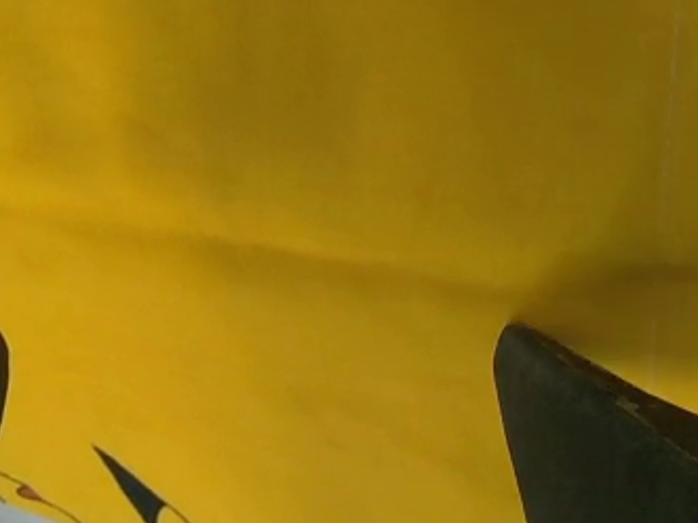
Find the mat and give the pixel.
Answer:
(270, 30)

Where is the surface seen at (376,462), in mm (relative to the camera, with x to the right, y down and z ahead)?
(6, 51, 213)

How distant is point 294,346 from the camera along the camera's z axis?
0.19 metres

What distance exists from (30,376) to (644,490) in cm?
21.1

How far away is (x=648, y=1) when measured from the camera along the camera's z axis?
0.339ft

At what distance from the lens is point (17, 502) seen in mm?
365

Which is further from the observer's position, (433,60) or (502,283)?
(502,283)

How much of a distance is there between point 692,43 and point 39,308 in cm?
17.9

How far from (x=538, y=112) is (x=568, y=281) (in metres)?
0.03

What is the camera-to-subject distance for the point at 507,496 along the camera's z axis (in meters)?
0.20

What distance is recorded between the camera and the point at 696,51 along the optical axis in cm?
10.6

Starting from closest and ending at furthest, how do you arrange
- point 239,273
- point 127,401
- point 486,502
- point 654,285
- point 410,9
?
1. point 410,9
2. point 654,285
3. point 239,273
4. point 486,502
5. point 127,401

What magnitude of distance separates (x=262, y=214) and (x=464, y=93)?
5.2 cm

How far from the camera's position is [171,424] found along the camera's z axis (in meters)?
0.24

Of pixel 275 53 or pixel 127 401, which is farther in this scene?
pixel 127 401

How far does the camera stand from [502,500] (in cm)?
20.2

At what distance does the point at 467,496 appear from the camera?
8.15 inches

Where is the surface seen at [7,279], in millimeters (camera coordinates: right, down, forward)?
(-93, 5, 218)
